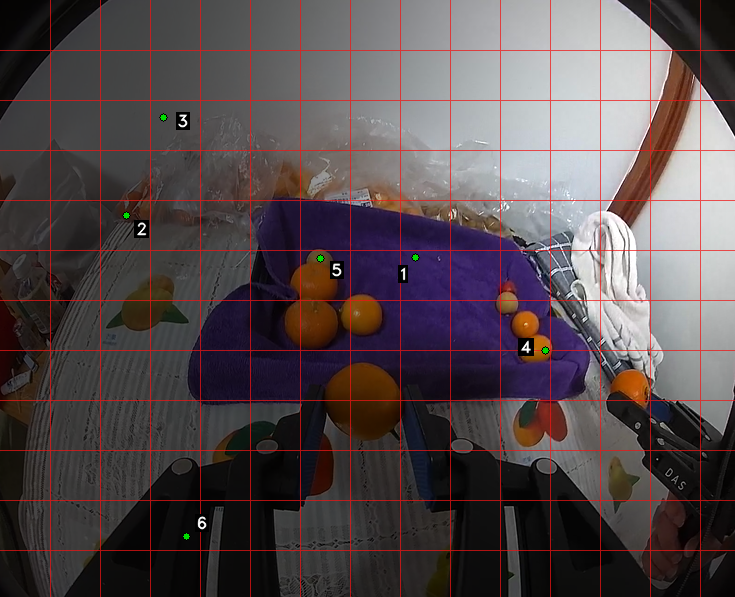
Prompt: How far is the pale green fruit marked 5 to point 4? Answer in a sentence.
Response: distance from the pale green fruit marked 5 to point 4 is roughly 244 mm

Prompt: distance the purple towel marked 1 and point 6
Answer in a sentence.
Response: The Euclidean distance from the purple towel marked 1 to point 6 measures 328 mm.

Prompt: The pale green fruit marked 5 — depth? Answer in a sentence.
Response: The pale green fruit marked 5 lies at roughly 262 mm from the camera.

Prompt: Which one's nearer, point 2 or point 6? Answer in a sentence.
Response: Looking at point 2 and point 6, the camera sits closer to point 6.

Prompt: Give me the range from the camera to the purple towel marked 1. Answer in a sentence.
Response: The camera sees the purple towel marked 1 at a depth of 334 mm.

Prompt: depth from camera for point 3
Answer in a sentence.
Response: Point 3 appears at a camera distance of 282 mm.

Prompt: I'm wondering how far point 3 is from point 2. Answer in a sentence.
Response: The segment joining point 2 and point 3 has a length of 167 mm.

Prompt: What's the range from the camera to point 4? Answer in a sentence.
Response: Point 4 is at a depth of 251 mm.

